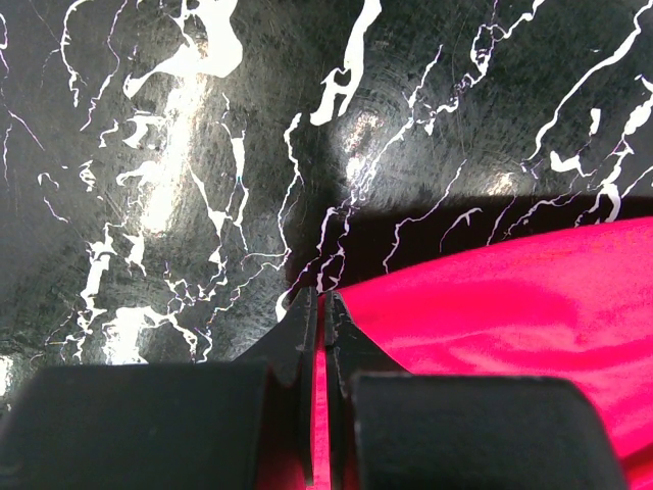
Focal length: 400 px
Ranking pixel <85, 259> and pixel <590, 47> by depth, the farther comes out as pixel <85, 259>.
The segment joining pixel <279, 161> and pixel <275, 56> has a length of 4.1 centimetres.
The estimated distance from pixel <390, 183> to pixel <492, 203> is 5.1 centimetres.
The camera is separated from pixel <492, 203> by 18.6 centimetres.
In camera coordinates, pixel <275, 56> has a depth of 15.2 centimetres.
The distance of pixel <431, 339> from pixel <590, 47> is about 13.7 centimetres.
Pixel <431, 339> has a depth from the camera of 18.0 centimetres.
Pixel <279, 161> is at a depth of 17.0 centimetres.
